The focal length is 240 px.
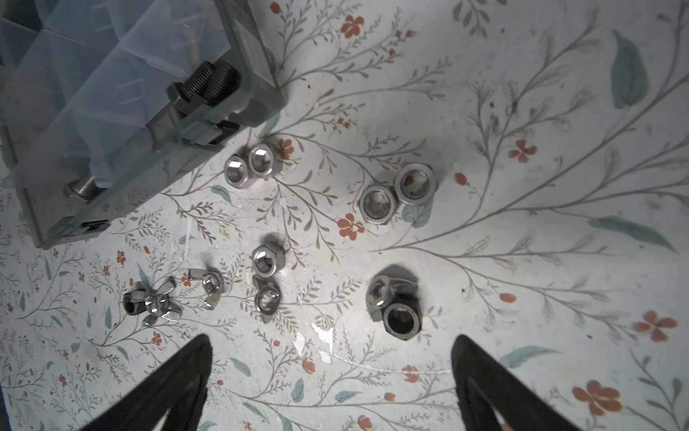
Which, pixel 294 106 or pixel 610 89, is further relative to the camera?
pixel 294 106

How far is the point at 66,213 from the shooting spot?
271mm

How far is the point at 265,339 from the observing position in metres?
0.213

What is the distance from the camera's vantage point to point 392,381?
0.174 meters

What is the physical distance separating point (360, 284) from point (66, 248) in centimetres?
40.0

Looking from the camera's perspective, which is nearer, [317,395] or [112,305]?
[317,395]

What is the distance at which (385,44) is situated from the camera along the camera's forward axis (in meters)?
0.154

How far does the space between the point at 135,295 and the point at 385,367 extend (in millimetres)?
254

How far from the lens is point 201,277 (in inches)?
8.63

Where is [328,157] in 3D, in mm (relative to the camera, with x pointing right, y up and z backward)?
(-2, 36, -176)

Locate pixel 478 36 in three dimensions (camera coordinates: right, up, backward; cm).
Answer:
(8.3, 9.2, -13.6)

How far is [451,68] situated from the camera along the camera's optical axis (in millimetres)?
142

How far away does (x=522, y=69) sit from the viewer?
131 mm

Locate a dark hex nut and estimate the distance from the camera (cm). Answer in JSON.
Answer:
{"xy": [403, 319], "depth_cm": 15.4}

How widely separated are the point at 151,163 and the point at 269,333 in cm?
15.6

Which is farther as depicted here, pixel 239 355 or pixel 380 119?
pixel 239 355

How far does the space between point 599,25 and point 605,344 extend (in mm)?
152

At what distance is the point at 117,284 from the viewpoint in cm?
28.6

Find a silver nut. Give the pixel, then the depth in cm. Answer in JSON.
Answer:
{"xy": [380, 293], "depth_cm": 16.0}
